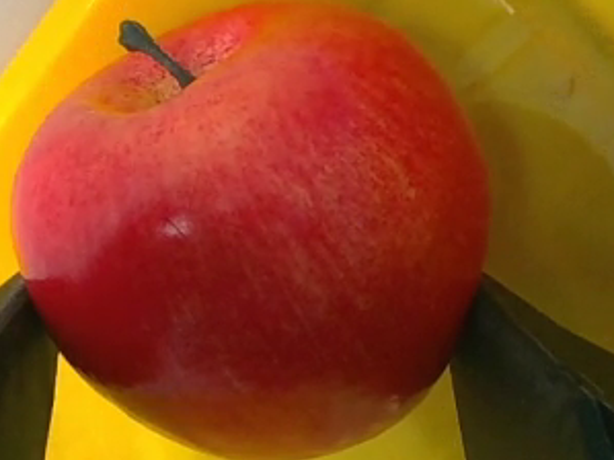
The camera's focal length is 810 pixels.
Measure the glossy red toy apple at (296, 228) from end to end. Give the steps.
Physical span ≈ 7.2 cm
Endpoints: (22, 273), (488, 197)
Span in pixels = √((488 − 22)² + (273 − 197)²) = 472 px
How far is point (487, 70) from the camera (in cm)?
16.4
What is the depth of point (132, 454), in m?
0.210
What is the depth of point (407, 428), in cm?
16.2
